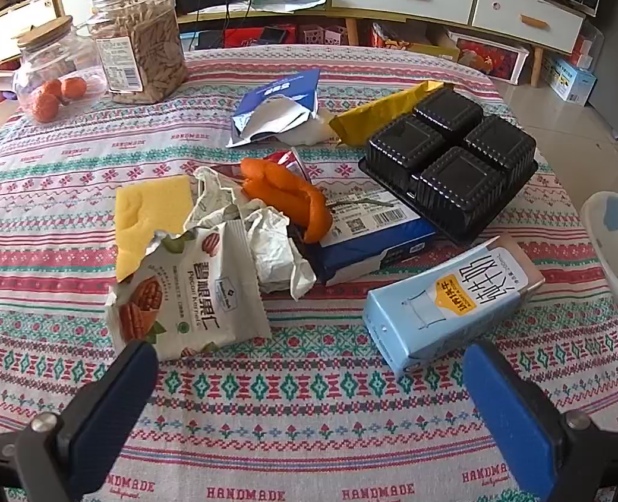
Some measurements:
Give a pixel on the milk carton, and its distance along the optical axis in inches. x=450, y=306, 7.6 inches
What depth would a depth sensor at the camera report for the spot at pixel x=369, y=16? Use inches. Just the number. 38.9
Which of the glossy black plastic tray or the spot at pixel x=549, y=187 is the shorter distance from the camera? glossy black plastic tray
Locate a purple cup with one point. Not in frame.
Work out how far the spot at pixel x=107, y=392 is from the camera's viewpoint. Use inches. Just the number. 3.0
